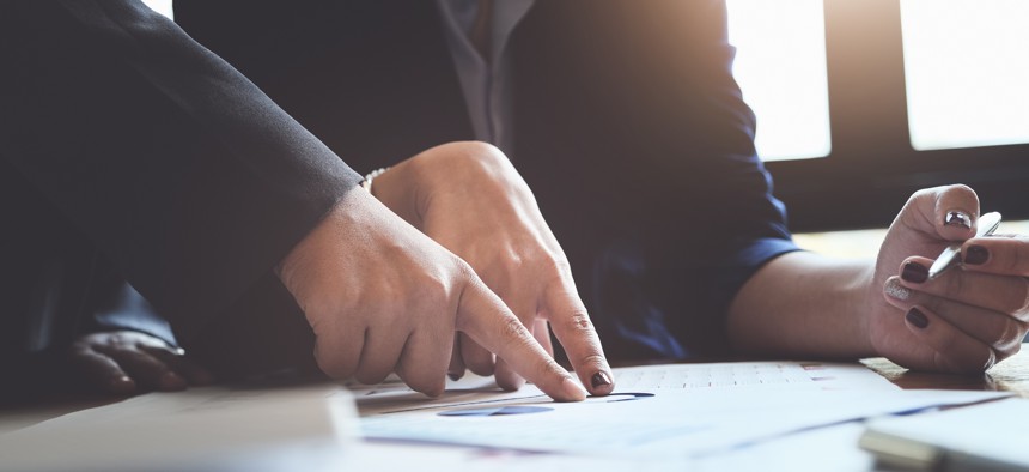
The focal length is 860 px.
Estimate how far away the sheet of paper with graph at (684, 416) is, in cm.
44.7
